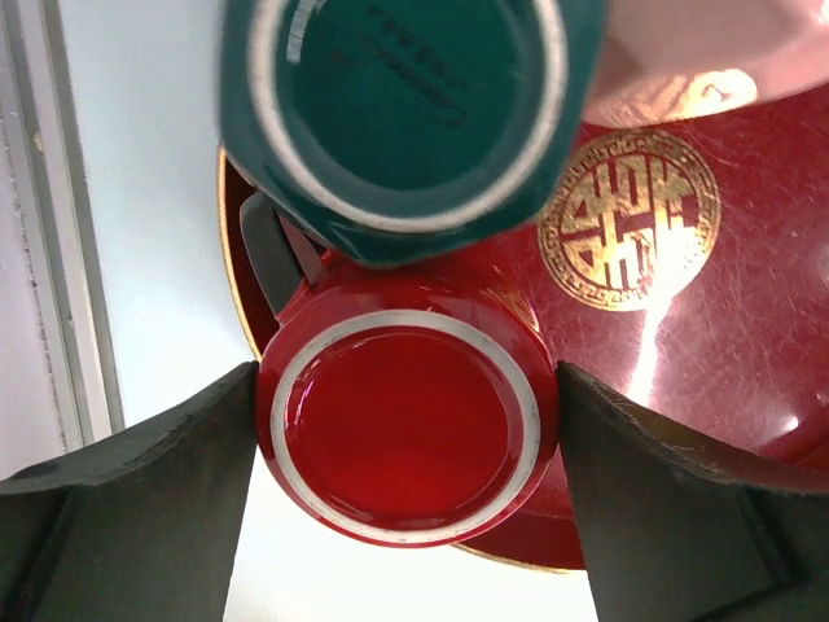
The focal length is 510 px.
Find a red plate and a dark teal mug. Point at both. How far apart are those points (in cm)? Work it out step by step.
Red plate: pixel (671, 266), depth ≈ 20.1 cm
Dark teal mug: pixel (407, 126), depth ≈ 7.8 cm
Gap across the image ≈ 10.3 cm
Depth gap = 20.1 − 7.8 = 12.3 cm
Distance = √(gap across the image² + depth gap²) = √(10.3² + 12.3²) = 16.0 cm
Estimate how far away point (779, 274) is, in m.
0.201
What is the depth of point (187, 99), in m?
0.189
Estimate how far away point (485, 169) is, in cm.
8.0
